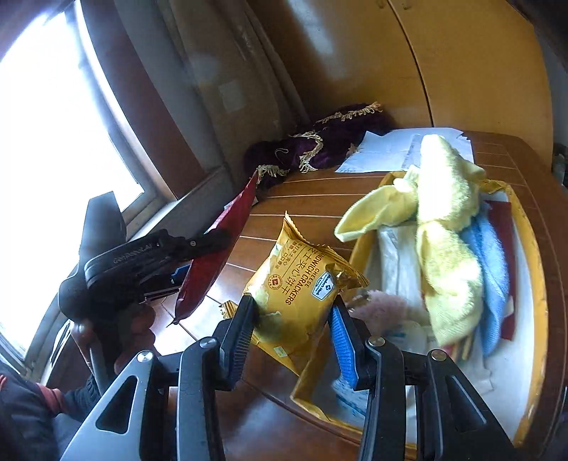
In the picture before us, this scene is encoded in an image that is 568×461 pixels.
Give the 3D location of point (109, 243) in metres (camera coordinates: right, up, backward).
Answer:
(-0.154, 0.000, -0.140)

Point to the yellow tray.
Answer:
(533,248)

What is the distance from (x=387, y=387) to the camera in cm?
5.0

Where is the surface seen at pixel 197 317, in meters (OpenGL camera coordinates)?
(-0.132, -0.105, -0.281)

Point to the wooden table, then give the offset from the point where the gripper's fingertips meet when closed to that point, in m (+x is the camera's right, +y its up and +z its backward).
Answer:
(312,198), offset (0.042, 0.122, -0.272)

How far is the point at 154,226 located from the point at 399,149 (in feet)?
1.865

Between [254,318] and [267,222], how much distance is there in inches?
11.92

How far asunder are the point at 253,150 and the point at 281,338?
522 millimetres

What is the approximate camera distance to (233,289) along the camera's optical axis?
0.298 m

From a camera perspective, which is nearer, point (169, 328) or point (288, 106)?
point (169, 328)

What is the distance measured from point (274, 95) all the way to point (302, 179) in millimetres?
337

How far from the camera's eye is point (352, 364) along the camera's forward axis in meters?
0.068

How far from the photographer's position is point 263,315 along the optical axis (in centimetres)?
10.7

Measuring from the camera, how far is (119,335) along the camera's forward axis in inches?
4.85

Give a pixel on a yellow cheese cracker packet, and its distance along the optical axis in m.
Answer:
(302, 283), 0.105 m

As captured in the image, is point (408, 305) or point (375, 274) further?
point (375, 274)

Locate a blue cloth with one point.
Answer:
[491,262]

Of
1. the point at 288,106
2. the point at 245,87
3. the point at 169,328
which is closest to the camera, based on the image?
the point at 169,328

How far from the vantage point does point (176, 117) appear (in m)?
0.417

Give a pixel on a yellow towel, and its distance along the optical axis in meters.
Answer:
[443, 212], 0.138 meters

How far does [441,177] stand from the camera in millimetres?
143

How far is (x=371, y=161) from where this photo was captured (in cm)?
42.7
